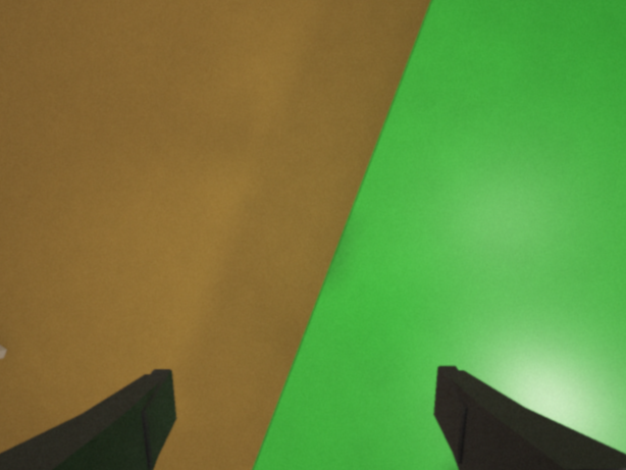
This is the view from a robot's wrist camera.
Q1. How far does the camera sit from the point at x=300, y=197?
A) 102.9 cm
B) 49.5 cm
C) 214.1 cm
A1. A

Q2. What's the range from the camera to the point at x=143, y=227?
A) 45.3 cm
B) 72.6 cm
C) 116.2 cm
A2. C

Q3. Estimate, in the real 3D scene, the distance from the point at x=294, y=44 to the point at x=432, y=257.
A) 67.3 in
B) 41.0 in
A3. B

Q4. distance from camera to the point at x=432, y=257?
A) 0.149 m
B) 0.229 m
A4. B

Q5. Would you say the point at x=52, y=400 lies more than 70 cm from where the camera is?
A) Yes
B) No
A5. A

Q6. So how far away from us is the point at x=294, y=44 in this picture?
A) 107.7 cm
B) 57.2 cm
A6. A

